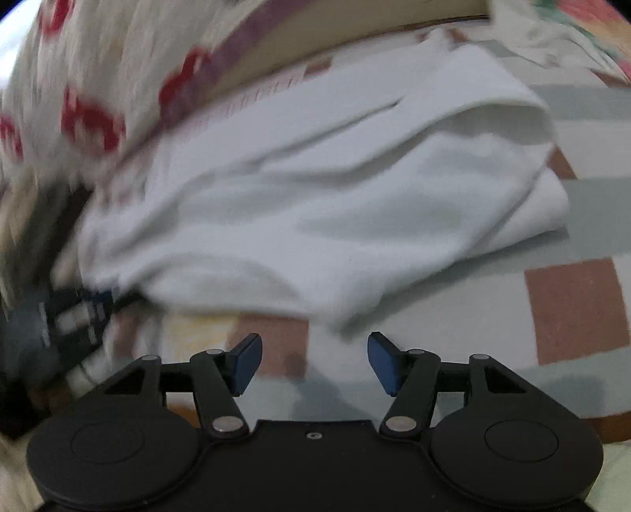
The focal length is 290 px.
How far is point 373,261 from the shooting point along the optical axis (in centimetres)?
15.9

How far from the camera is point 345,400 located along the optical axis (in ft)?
0.515

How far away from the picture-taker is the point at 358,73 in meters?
0.312

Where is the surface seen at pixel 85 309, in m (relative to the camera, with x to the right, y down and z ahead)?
(-0.218, 0.034, 0.218)

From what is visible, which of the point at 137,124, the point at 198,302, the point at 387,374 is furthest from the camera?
the point at 137,124

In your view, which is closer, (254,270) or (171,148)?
(254,270)

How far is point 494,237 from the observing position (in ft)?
0.478

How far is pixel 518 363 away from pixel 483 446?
0.106 meters

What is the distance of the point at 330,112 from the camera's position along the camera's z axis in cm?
28.7

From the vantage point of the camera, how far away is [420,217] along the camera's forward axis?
15.5 cm

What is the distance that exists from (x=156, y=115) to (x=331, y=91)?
18.26 inches

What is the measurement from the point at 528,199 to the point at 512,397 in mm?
129

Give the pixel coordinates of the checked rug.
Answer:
(572, 307)

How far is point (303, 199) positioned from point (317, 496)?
181 mm

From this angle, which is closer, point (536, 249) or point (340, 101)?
point (536, 249)

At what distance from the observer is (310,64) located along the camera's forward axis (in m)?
0.395

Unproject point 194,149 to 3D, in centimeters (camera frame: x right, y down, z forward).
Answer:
(-18.6, -19.6, 40.4)

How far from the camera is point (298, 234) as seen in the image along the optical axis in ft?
0.618
